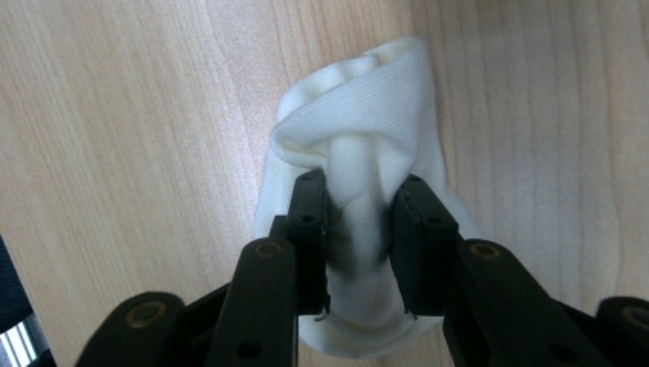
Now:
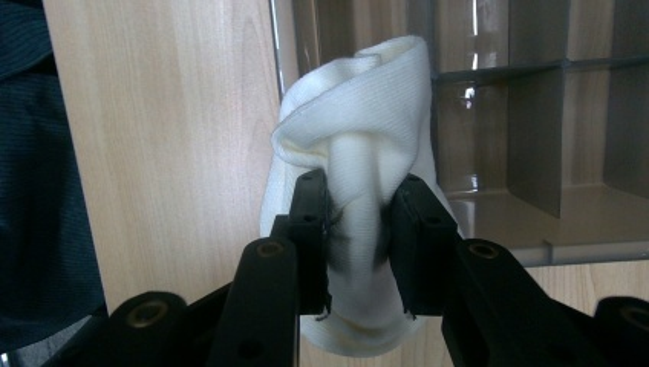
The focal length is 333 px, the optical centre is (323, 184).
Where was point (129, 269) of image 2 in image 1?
[29, 184]
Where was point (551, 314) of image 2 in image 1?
on the gripper
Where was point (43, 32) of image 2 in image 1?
out of view
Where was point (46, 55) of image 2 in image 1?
out of view
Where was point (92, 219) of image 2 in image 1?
out of view
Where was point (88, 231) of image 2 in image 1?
out of view
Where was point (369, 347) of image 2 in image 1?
moved
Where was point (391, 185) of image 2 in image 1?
moved
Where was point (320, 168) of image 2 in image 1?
moved
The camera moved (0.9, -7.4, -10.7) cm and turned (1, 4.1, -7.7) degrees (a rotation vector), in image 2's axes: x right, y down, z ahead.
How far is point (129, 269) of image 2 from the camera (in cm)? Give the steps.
In image 1: (29, 184)
Lens distortion: small
Corrected for the turn = (29, 184) rotated by (-1, -4.1, 7.7) degrees = (-13, 146)
Parallax in x = -13 - 129 = -142 px
Pixels from centre = -13 - 323 = -336 px
Depth = (focal length × move right - pixels from centre × move ahead) / parallax = (333 × 0.9 - (-336) × (-10.7)) / (-142) = (299.7 - 3595.2) / (-142) = -3295.5 / (-142) = 23.2 cm
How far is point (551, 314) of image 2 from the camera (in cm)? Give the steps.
In image 1: it moves with the camera, so can't triangulate
Estimated depth ≈ 5.5 cm
